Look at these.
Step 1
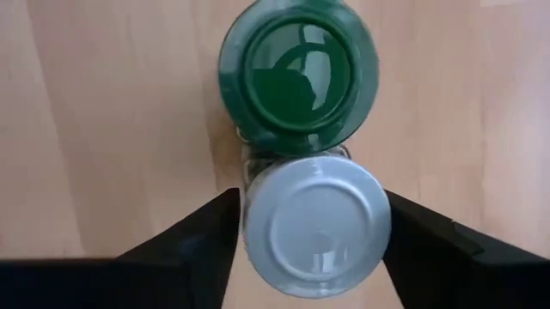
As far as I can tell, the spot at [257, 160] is 9.9 cm from the camera.
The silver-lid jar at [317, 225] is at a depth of 8.2 cm.
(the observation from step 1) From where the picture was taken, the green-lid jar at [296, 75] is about 7.7 cm away.
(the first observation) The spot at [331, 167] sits 8.0 cm from the camera.
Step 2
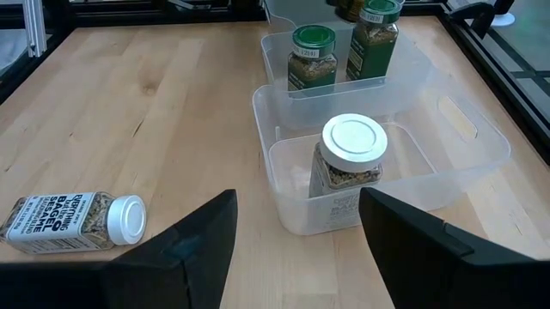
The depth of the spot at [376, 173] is 20.4 cm.
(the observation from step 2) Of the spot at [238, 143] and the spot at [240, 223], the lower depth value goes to the spot at [240, 223].
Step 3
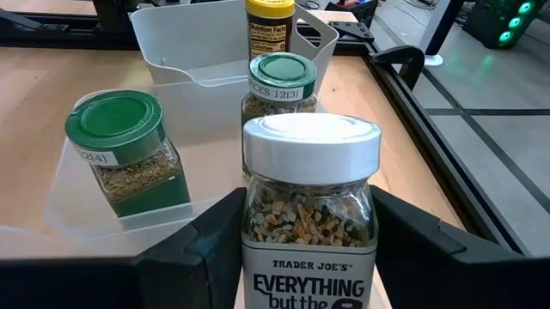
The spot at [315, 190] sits 7.8 cm from the camera.
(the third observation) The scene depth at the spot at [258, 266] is 8.1 cm.
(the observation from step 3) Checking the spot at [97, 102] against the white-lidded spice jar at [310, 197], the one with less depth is the white-lidded spice jar at [310, 197].
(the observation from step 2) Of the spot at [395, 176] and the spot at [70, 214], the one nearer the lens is the spot at [70, 214].
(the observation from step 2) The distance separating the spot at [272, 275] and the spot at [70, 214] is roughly 18.6 cm.
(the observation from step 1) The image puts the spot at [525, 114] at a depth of 20.2 cm.
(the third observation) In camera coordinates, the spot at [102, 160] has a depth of 13.2 cm.
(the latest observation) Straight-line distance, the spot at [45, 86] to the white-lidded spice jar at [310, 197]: 38.3 cm.
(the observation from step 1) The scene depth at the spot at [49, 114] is 17.1 cm.
